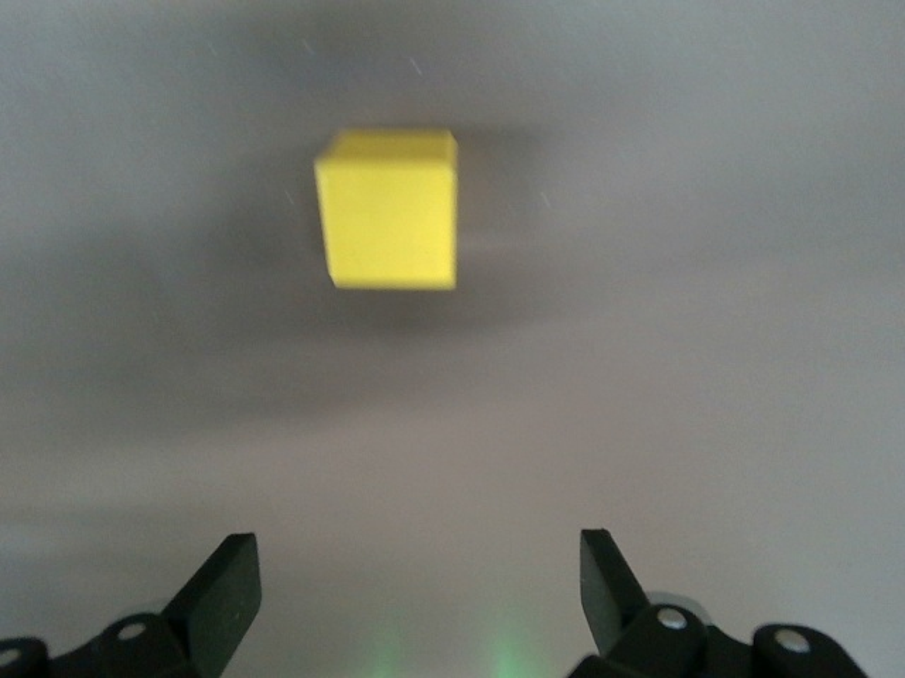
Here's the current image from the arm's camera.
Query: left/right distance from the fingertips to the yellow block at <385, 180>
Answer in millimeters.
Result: left: 15
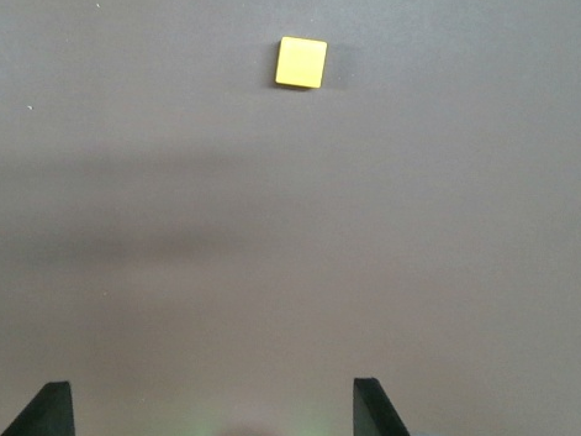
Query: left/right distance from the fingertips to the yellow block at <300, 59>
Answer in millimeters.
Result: right: 76
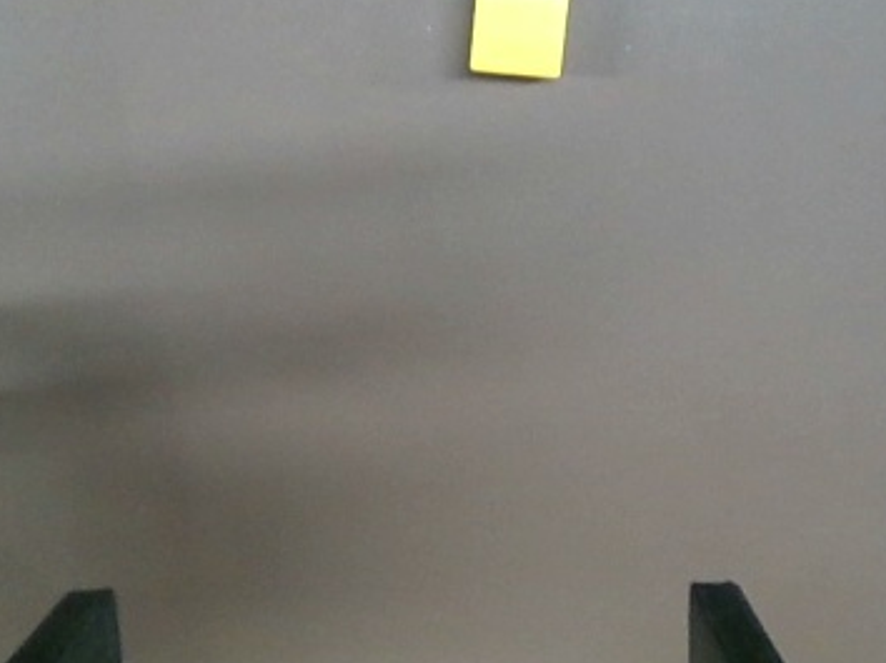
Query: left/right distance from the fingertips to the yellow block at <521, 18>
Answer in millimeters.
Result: right: 43
